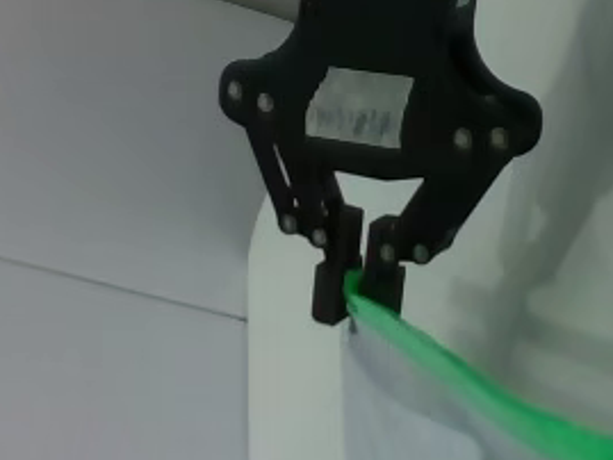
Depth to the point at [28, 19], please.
The point at [28, 19] sits about 1.122 m away.

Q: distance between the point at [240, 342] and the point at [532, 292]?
Straight line: 0.471 m.

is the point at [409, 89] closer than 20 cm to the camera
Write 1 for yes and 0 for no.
0

